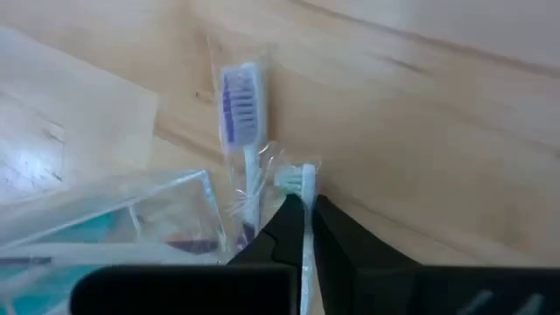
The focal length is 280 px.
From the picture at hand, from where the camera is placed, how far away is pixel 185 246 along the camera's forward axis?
14.6 cm

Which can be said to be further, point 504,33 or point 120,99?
point 120,99

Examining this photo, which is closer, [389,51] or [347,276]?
[347,276]

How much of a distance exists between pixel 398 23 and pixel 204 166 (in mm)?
98

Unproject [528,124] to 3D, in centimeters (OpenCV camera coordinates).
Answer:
(7.3, -1.0, 8.3)

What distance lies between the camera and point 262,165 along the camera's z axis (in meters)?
0.12

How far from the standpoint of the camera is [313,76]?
0.346 feet

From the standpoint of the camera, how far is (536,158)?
0.273 feet

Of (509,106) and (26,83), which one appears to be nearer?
(509,106)

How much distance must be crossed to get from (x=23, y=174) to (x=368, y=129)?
0.785 ft

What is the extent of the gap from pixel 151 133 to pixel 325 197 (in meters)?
0.10

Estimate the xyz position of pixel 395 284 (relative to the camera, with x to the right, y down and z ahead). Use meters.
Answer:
(0.017, 0.019, 0.042)

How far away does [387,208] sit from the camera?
0.339 ft

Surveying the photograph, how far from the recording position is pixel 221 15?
0.12 metres

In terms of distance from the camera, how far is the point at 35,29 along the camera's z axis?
0.545ft

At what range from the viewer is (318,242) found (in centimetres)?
8.7

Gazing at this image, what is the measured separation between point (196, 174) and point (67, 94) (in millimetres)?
101

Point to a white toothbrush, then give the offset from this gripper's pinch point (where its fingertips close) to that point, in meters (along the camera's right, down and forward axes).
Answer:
[305, 178], offset (-0.001, -0.011, 0.001)

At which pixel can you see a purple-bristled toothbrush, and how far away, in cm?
(241, 101), 11.6 cm
